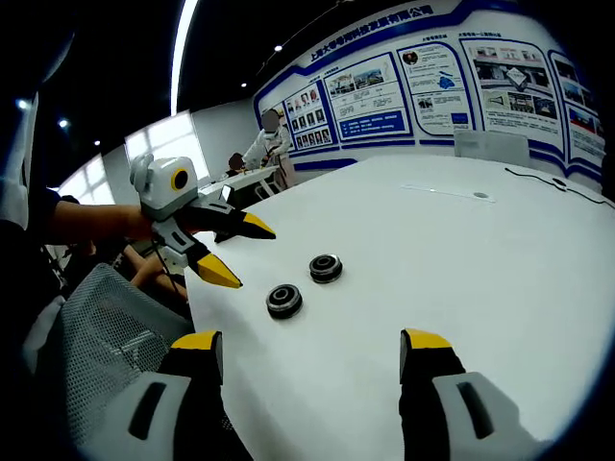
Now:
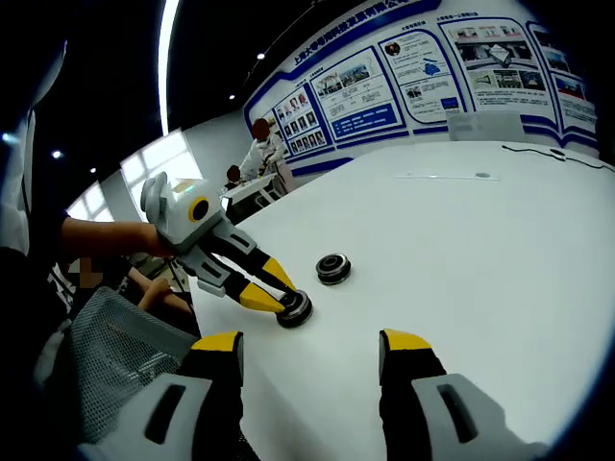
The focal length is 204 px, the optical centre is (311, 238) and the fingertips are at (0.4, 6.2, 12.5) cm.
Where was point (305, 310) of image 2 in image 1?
[295, 304]
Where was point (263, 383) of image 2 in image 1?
[252, 371]
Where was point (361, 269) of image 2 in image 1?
[353, 271]
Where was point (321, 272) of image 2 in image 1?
[314, 270]
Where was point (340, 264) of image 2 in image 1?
[333, 265]
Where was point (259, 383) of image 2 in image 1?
[248, 370]
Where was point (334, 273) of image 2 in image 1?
[326, 272]
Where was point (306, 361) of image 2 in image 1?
[292, 353]
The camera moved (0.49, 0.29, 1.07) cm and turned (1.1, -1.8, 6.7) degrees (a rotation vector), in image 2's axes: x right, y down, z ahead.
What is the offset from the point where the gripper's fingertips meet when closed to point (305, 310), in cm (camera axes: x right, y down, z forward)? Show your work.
Match in image 1: (295, 304)
Lens distortion: small
Corrected for the turn = (295, 304) rotated by (-1.1, 1.8, -6.7) degrees = (309, 309)
Parallax in x = 309 - 305 = 4 px, too small to triangulate
Estimated depth ≈ 20.4 cm
Right of the camera ≈ -0.6 cm
Down from the camera ≈ 7.5 cm
From the fingertips = (right, down, depth) - fingertips = (-0.6, 7.5, 20.4) - (0.4, 6.2, 12.5) = (-1.0, 1.3, 7.9) cm
Between the fingers? no
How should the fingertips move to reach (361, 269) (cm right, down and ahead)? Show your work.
Match in image 1: (353, 271)
Lens distortion: small
Corrected for the turn = (353, 271) rotated by (-1.1, 1.8, -6.7) degrees = (364, 270)
Parallax in x = 364 - 361 = 3 px, too small to triangulate
Estimated depth ≈ 24.9 cm
Right of the camera ≈ 6.3 cm
Down from the camera ≈ 3.9 cm
From the fingertips = (right, down, depth) - fingertips = (6.3, 3.9, 24.9) - (0.4, 6.2, 12.5) = (5.9, -2.3, 12.4) cm
Between the fingers? no
